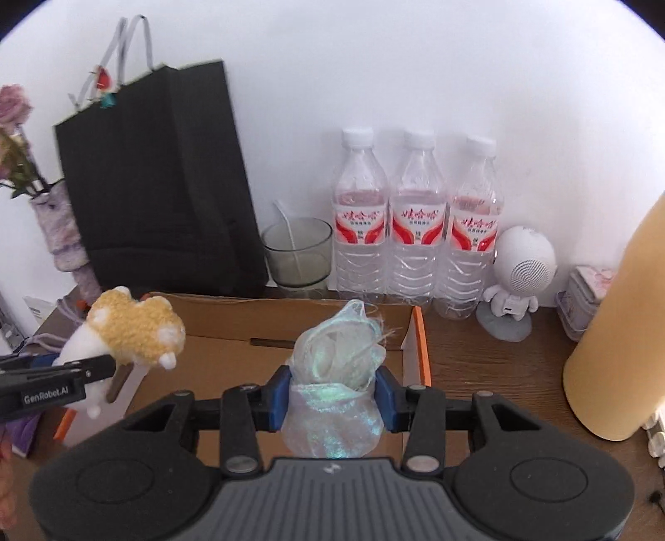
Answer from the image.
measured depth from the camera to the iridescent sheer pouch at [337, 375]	12.7 cm
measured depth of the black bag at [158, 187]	26.3 cm
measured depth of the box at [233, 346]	36.3 cm
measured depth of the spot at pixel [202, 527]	3.7 cm
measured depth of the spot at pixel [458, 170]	29.4 cm
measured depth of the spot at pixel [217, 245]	31.3 cm
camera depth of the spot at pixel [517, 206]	31.4 cm
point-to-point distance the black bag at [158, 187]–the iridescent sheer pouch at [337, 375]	26.8 cm
